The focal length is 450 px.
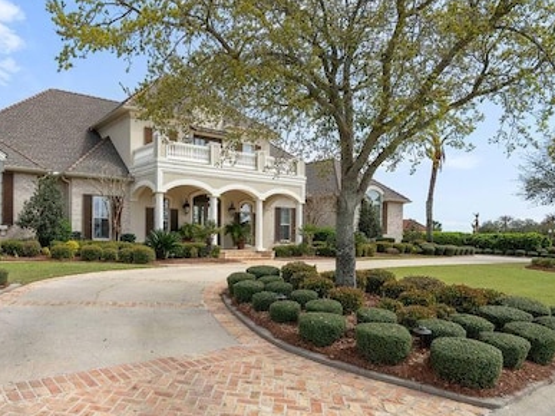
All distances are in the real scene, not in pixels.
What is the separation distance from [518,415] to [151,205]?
728 inches

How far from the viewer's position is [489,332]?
20.4 feet

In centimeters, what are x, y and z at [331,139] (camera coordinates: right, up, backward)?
(129, 169, -1131)

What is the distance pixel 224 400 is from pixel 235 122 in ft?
23.2

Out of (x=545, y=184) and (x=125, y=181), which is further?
(x=545, y=184)

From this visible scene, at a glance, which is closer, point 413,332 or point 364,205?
point 413,332

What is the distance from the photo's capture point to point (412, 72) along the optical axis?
27.5 ft

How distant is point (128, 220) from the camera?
20.3 meters

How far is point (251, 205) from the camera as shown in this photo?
24662 mm

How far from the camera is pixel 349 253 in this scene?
31.0 feet

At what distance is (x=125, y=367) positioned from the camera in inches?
195

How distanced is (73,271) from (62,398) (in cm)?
924

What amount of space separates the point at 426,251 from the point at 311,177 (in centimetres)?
870

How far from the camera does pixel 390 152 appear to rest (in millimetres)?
9441

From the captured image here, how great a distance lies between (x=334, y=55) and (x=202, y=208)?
15.7m

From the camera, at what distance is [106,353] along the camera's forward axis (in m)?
5.43

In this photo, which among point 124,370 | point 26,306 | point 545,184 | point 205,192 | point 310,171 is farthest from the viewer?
point 310,171

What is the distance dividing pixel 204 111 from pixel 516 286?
10.6m

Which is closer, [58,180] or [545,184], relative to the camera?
[58,180]

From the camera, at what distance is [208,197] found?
22439 mm

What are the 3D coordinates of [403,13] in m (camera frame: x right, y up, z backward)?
(2.11, 3.34, -8.04)

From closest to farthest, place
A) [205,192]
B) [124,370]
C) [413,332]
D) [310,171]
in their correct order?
[124,370] < [413,332] < [205,192] < [310,171]

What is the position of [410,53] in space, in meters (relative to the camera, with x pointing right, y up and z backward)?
(2.21, 2.61, -7.95)
